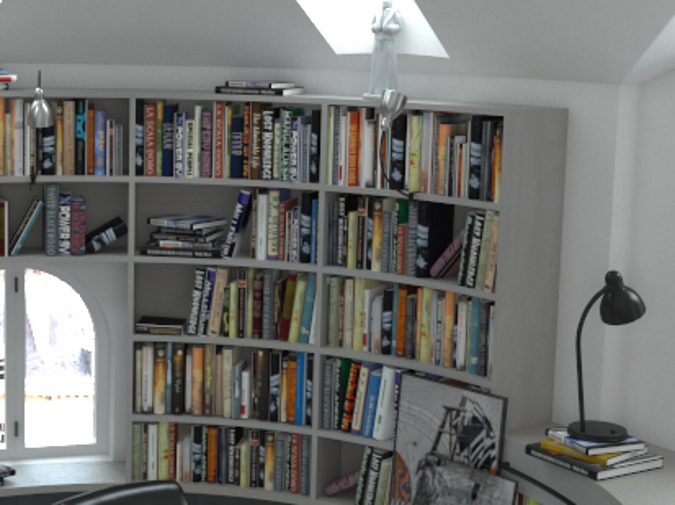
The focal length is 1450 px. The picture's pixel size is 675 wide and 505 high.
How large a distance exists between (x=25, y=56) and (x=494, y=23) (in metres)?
2.27

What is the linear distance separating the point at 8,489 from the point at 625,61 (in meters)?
3.43

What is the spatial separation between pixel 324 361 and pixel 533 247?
1.18 meters

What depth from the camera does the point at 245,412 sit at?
691 cm

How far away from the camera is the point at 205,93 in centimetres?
667

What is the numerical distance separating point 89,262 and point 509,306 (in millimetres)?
2170

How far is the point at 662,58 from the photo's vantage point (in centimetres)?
570

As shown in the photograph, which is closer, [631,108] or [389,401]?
[631,108]

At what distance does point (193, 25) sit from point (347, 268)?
1.33m

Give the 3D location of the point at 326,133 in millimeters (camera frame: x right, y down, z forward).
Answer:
(-54, -541, 6564)

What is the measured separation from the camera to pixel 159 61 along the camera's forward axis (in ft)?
22.8

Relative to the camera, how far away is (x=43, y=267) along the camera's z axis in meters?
7.14

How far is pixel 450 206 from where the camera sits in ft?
21.4

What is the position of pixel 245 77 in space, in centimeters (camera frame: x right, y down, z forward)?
(-44, -85, 698)

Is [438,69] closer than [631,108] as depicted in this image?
No

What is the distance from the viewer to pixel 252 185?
670 centimetres

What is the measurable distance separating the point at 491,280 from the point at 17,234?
2.21m

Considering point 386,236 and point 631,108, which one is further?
point 386,236

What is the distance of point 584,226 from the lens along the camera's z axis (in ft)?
20.3

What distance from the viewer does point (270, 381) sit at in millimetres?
6861

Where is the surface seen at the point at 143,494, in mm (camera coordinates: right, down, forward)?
(-706, 877, 5232)
